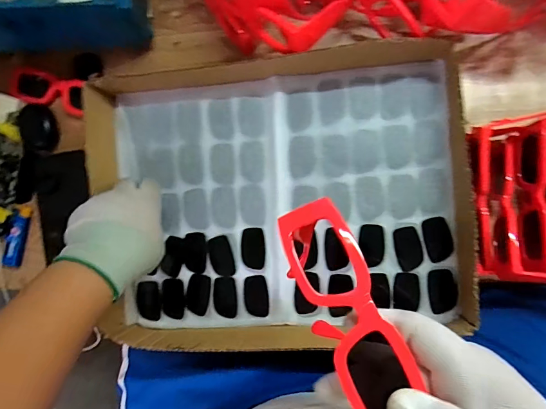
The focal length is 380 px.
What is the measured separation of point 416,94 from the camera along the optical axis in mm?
429

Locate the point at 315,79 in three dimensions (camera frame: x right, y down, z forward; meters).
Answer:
(0.052, -0.148, 0.463)

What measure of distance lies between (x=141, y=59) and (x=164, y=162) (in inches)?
5.19

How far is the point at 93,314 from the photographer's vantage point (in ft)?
1.044

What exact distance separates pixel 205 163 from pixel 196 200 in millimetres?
46

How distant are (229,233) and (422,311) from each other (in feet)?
0.798

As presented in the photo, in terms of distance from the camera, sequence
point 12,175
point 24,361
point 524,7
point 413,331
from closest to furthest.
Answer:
point 413,331 → point 24,361 → point 524,7 → point 12,175

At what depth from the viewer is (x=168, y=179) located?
474 mm

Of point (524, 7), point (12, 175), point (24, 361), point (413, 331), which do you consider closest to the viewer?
point (413, 331)

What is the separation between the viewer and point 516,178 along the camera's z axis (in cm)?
38.4

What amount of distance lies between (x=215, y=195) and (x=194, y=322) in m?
0.157

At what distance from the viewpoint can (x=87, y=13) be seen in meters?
0.431

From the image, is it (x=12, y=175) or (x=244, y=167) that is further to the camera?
(x=12, y=175)

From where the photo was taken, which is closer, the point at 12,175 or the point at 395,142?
the point at 395,142

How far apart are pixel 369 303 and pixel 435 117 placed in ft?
0.939

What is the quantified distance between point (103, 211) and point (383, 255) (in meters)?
0.303

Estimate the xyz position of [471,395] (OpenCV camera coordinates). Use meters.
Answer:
(0.103, 0.099, 0.182)

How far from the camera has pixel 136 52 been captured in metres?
0.496

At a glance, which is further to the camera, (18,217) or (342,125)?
(18,217)

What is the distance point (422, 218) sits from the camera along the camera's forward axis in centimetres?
42.1

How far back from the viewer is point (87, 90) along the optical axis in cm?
44.8

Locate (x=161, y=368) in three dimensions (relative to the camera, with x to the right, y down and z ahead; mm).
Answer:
(-136, 203, 454)

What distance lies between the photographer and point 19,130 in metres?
0.515
